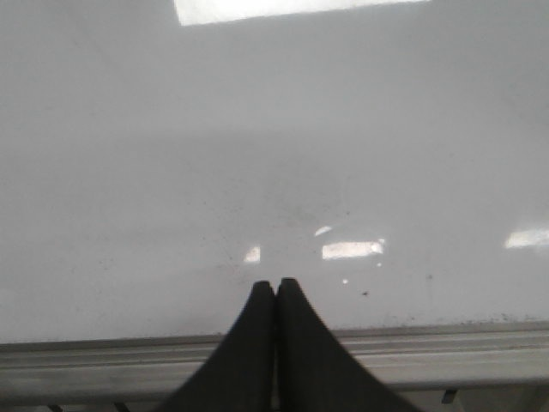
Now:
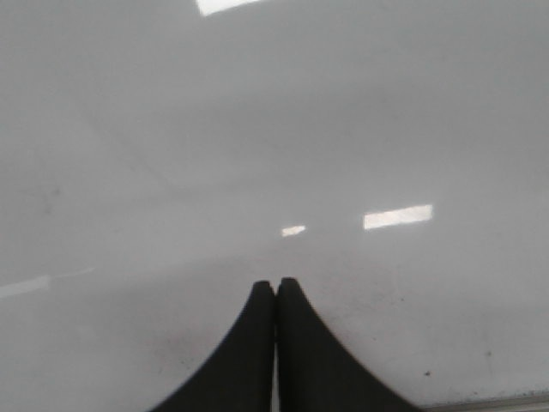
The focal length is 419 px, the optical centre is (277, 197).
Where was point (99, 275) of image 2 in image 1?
[16, 158]
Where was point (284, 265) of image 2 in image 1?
[228, 168]
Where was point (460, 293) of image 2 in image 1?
[408, 213]
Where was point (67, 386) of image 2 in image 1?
out of view
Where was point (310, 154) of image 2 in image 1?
[272, 54]
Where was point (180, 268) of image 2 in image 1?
[112, 159]
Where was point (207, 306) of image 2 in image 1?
[136, 204]
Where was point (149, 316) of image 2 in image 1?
[68, 209]
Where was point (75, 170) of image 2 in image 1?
[8, 40]
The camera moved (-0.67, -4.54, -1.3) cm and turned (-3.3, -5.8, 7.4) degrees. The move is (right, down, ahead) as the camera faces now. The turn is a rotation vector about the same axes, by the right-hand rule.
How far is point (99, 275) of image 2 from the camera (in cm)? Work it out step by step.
Match in image 1: (16, 158)
Lens distortion: small
With the camera's turn undone = (16, 158) rotated by (3.3, 5.8, -7.4) degrees = (66, 166)
Disparity in y = 166 − 275 = -109 px
Pixels from centre = 166 − 197 = -31 px
Depth = (focal length × move down − pixels from centre × move ahead) ÷ disparity = (419 × (-4.54) − (-31) × (-1.3)) ÷ (-109) = (-1902.26 − 40.3) ÷ (-109) = -1942.56 ÷ (-109) = 17.8 cm
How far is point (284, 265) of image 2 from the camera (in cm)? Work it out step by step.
Match in image 1: (228, 168)
Lens distortion: small
With the camera's turn undone = (228, 168) rotated by (3.3, 5.8, -7.4) degrees = (266, 148)
Disparity in y = 148 − 265 = -117 px
Pixels from centre = 148 − 197 = -49 px
Depth = (focal length × move down − pixels from centre × move ahead) ÷ disparity = (419 × (-4.54) − (-49) × (-1.3)) ÷ (-117) = (-1902.26 − 63.7) ÷ (-117) = -1965.96 ÷ (-117) = 16.8 cm
